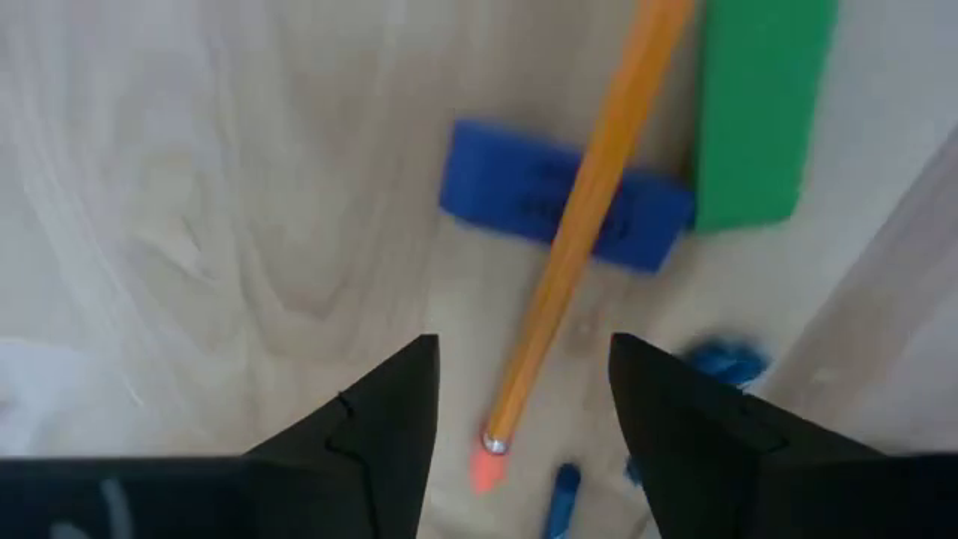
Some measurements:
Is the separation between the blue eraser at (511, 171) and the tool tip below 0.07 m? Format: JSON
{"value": true}
